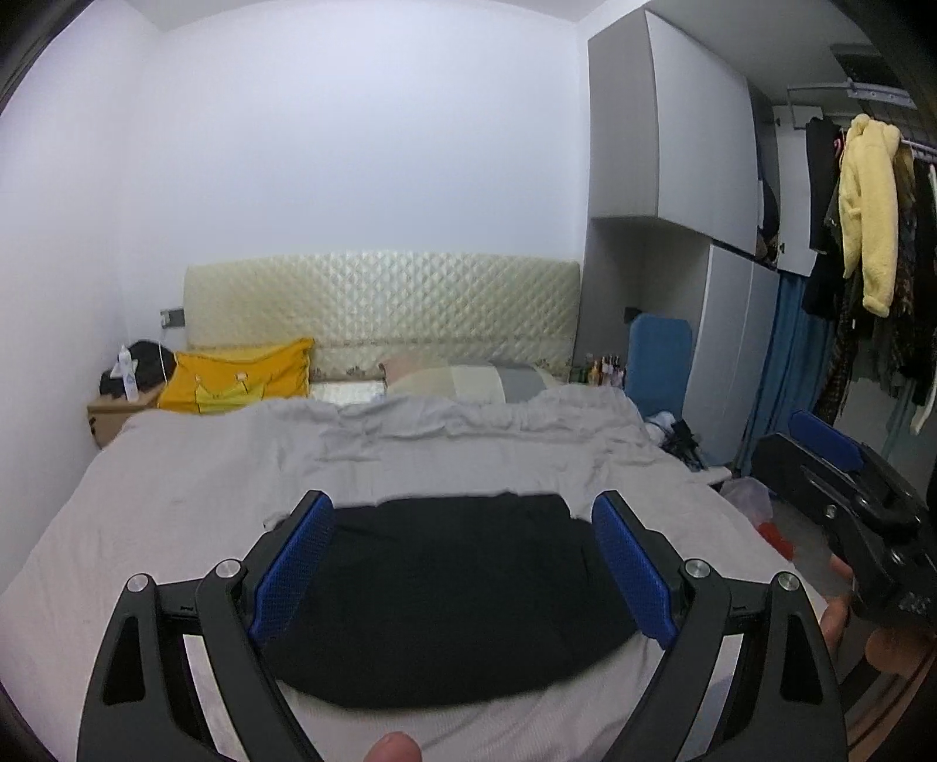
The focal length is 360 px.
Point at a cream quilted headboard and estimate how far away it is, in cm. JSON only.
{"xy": [381, 305], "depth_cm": 140.5}
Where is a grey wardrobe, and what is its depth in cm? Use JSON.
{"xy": [697, 147], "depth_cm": 95.6}
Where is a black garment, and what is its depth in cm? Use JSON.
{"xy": [451, 592], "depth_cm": 38.6}
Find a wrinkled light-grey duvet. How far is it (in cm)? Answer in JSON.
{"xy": [445, 452], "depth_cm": 95.4}
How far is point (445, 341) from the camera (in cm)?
150.3
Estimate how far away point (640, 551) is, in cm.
8.2
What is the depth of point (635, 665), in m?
0.37
